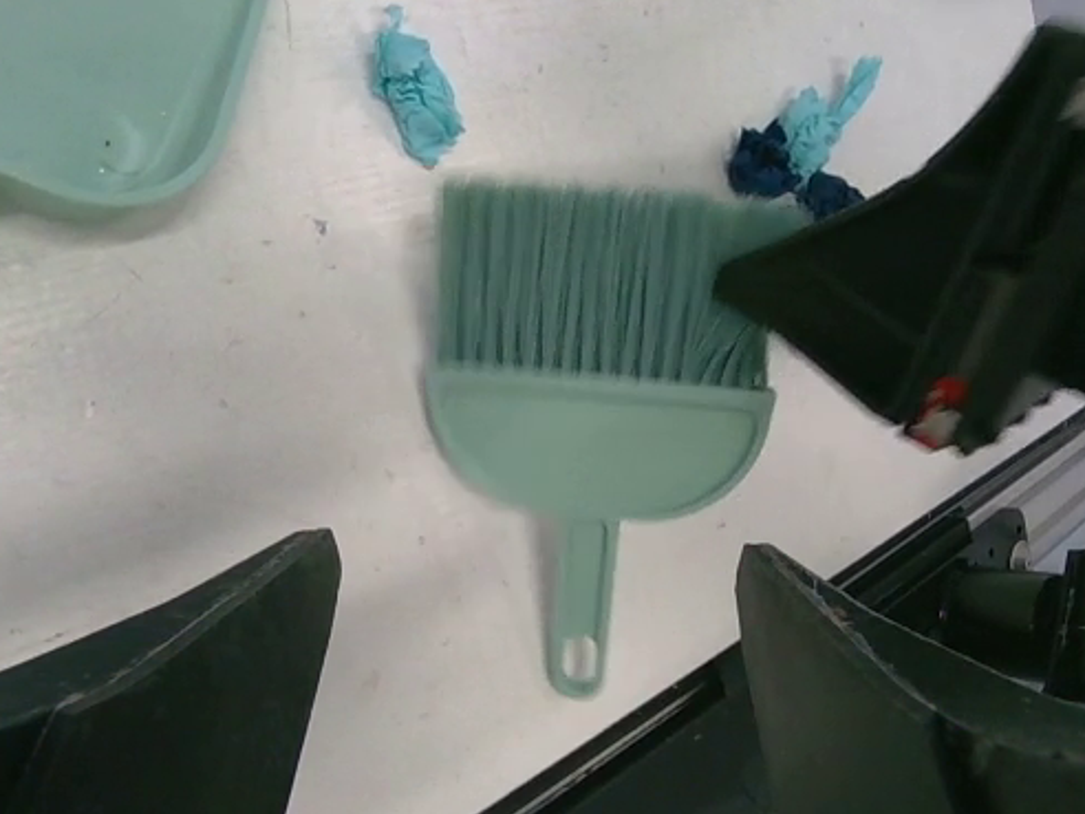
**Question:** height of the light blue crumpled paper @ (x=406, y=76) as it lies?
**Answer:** It stands 1.8 centimeters high.

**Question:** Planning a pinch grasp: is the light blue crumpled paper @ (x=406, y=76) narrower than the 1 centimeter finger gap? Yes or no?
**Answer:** No

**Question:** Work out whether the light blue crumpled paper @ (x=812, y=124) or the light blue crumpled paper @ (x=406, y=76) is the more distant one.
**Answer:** The light blue crumpled paper @ (x=812, y=124) is more distant.

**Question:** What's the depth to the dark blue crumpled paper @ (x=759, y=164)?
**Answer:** Roughly 40.6 centimeters from the viewpoint.

